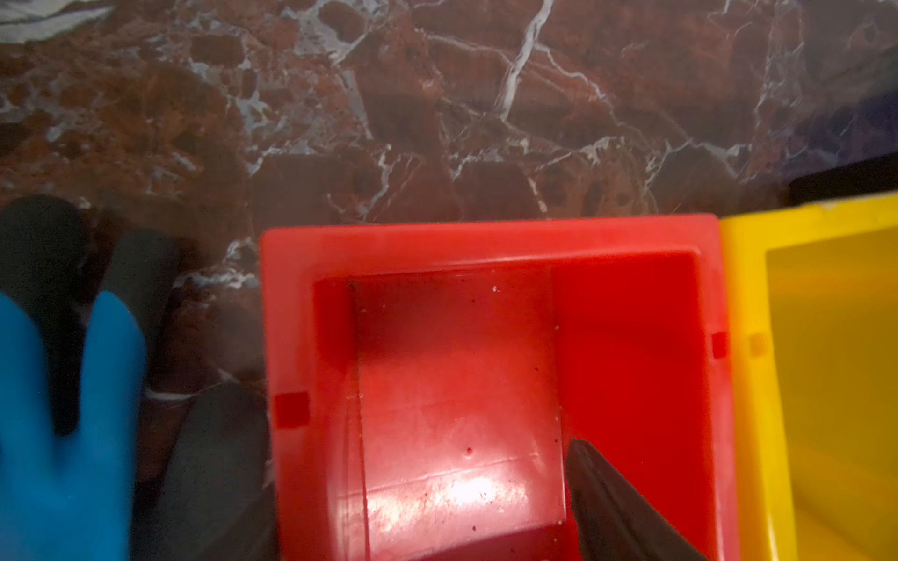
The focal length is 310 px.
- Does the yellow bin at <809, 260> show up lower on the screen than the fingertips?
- No.
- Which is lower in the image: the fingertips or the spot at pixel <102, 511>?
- In the image, the spot at pixel <102, 511> appears lower than the fingertips.
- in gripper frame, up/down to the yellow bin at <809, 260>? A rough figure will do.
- 5 cm up in the wrist view.
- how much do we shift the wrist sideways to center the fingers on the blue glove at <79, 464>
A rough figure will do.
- About 12 cm left, I think.
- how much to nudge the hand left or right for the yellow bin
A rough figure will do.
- Probably 12 cm right.
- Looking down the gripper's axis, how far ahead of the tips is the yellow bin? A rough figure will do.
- 4 cm forward.
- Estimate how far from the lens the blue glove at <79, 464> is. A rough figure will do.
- Roughly 10 cm from the viewpoint.
